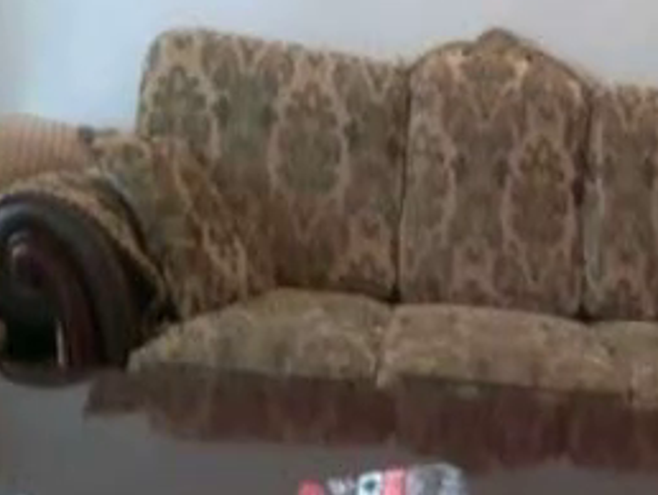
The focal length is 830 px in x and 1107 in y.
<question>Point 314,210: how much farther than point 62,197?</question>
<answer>Point 314,210 sits 0.47m further back.</answer>
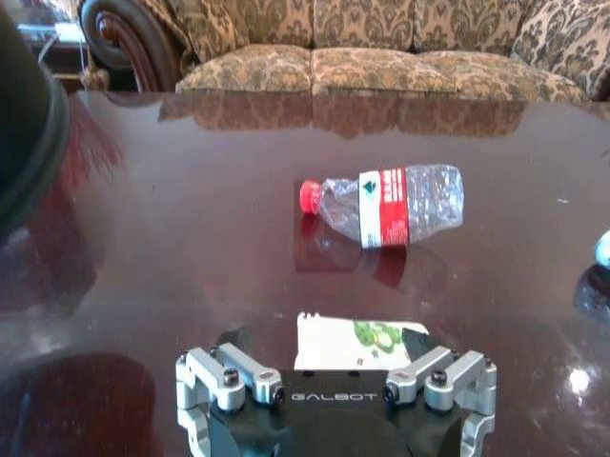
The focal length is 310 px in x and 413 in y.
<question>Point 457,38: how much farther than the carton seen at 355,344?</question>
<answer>Point 457,38 sits 1.33m further back.</answer>
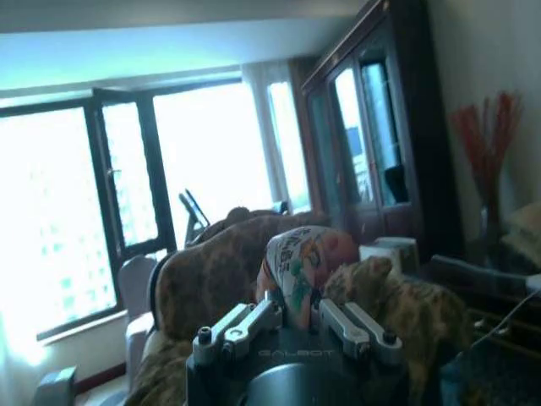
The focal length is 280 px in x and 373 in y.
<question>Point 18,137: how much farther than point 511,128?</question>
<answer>Point 18,137 sits 1.41m further back.</answer>
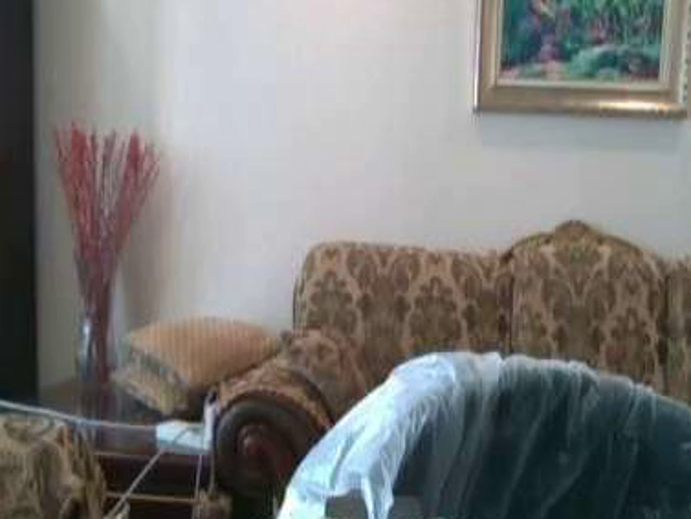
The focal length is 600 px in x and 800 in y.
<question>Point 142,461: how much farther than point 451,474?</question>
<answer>Point 142,461 sits 1.33m further back.</answer>
